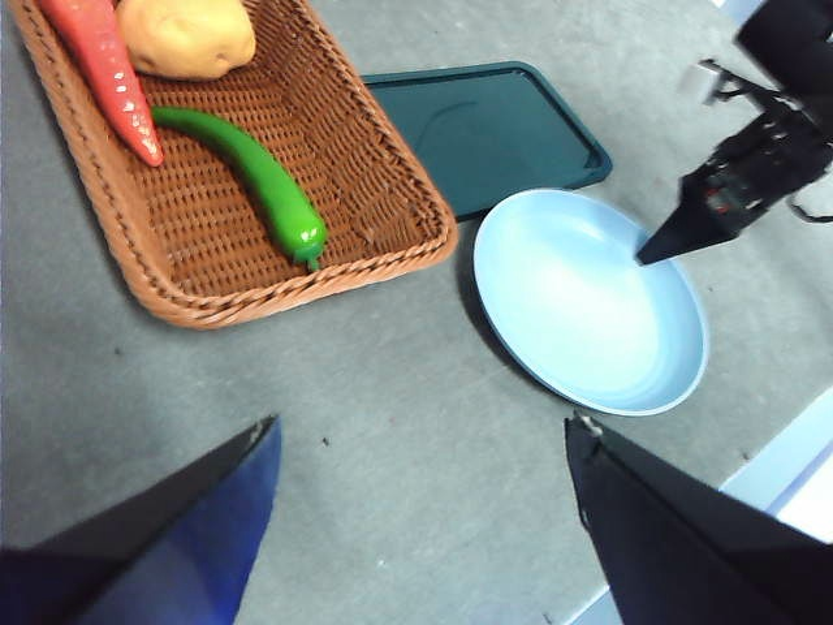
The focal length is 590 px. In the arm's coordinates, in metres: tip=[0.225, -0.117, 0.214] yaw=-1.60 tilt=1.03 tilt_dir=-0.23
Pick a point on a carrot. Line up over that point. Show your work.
Carrot: at (106, 72)
Spot straight below the gripper: (295, 604)
Gap right in the image ≈ -0.157 m
Gap up in the image ≈ 0.270 m
Image right, in the arm's axes = (cos(yaw), sin(yaw)) = (cos(-1.60), sin(-1.60)) = (-0.029, -1.000)
Image up, in the arm's axes = (-sin(yaw), cos(yaw)) = (1.000, -0.029)
Move = gap right × image right + gap up × image up = -0.157 × (-0.029, -1.000) + 0.270 × (1.000, -0.029) = (0.275, 0.149) m
Target = tip + move = (0.225, -0.117) + (0.275, 0.149) = (0.500, 0.032) m
Length of the move = √(0.275² + 0.149²) = 0.313 m
Lined up before the move (within 0.02 m)? 0.313 ≥ 0.02, so no
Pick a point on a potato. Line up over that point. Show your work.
Potato: at (186, 34)
Spot straight below the gripper: (295, 604)
Gap right in the image ≈ -0.121 m
Gap up in the image ≈ 0.318 m
Image right, in the arm's axes = (cos(yaw), sin(yaw)) = (cos(-1.60), sin(-1.60)) = (-0.029, -1.000)
Image up, in the arm's axes = (-sin(yaw), cos(yaw)) = (1.000, -0.029)
Move = gap right × image right + gap up × image up = -0.121 × (-0.029, -1.000) + 0.318 × (1.000, -0.029) = (0.322, 0.112) m
Target = tip + move = (0.225, -0.117) + (0.322, 0.112) = (0.547, -0.005) m
Length of the move = √(0.322² + 0.112²) = 0.341 m
Lined up before the move (within 0.02 m)? 0.341 ≥ 0.02, so no
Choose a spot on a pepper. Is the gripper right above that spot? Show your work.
Pepper: at (254, 176)
Spot straight below the gripper: (295, 604)
Gap right in the image ≈ -0.062 m
Gap up in the image ≈ 0.231 m
Image right, in the arm's axes = (cos(yaw), sin(yaw)) = (cos(-1.60), sin(-1.60)) = (-0.029, -1.000)
Image up, in the arm's axes = (-sin(yaw), cos(yaw)) = (1.000, -0.029)
Move = gap right × image right + gap up × image up = -0.062 × (-0.029, -1.000) + 0.231 × (1.000, -0.029) = (0.233, 0.055) m
Target = tip + move = (0.225, -0.117) + (0.233, 0.055) = (0.458, -0.062) m
Length of the move = √(0.233² + 0.055²) = 0.239 m
Lined up (within 0.02 m)? 0.239 ≥ 0.02, so no
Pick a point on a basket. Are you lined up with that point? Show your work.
Basket: at (392, 254)
Spot straight below the gripper: (295, 604)
Gap right in the image ≈ 0.024 m
Gap up in the image ≈ 0.175 m
Image right, in the arm's axes = (cos(yaw), sin(yaw)) = (cos(-1.60), sin(-1.60)) = (-0.029, -1.000)
Image up, in the arm's axes = (-sin(yaw), cos(yaw)) = (1.000, -0.029)
Move = gap right × image right + gap up × image up = 0.024 × (-0.029, -1.000) + 0.175 × (1.000, -0.029) = (0.174, -0.029) m
Target = tip + move = (0.225, -0.117) + (0.174, -0.029) = (0.399, -0.146) m
Length of the move = √(0.174² + (-0.029)²) = 0.176 m
Lined up (within 0.02 m)? 0.176 ≥ 0.02, so no
